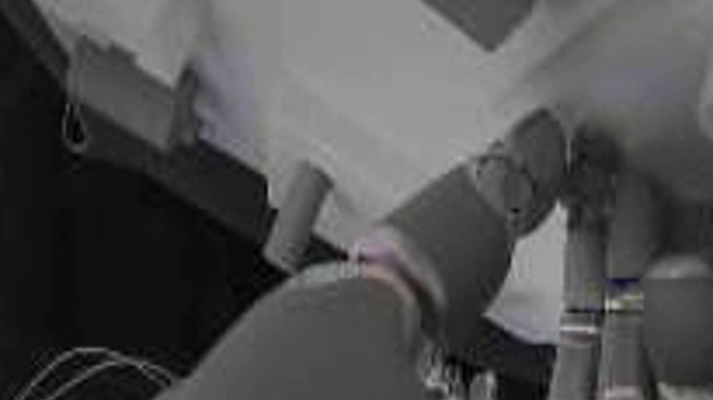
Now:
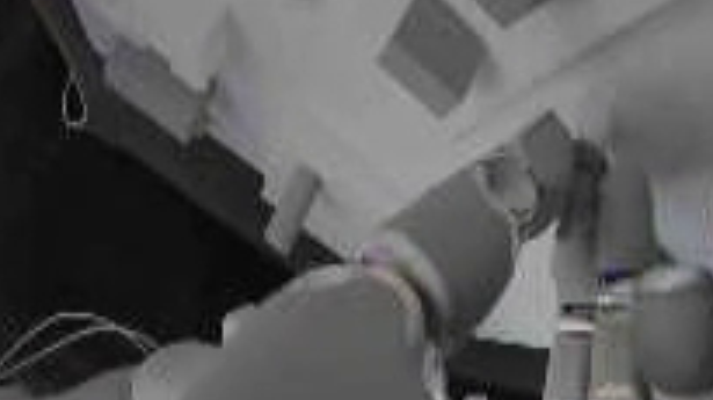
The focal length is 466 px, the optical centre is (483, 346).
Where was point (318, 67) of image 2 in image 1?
[305, 24]
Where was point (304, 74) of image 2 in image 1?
[290, 39]
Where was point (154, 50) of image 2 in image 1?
[117, 46]
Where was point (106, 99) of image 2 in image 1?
[100, 119]
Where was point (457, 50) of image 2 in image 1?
out of view
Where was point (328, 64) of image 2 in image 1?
[318, 15]
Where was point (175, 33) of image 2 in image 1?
[134, 18]
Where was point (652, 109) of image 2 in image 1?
out of view
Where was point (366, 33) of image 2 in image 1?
out of view
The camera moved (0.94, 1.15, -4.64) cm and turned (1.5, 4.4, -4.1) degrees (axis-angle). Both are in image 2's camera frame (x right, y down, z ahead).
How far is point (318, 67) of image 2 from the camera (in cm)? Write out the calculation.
Match in image 1: (305, 24)
Lens distortion: too large to triangulate
Depth by eye ≈ 15.6 cm
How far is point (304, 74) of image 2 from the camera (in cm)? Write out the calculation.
Match in image 1: (290, 39)
Lens distortion: too large to triangulate
Depth by eye ≈ 16.4 cm
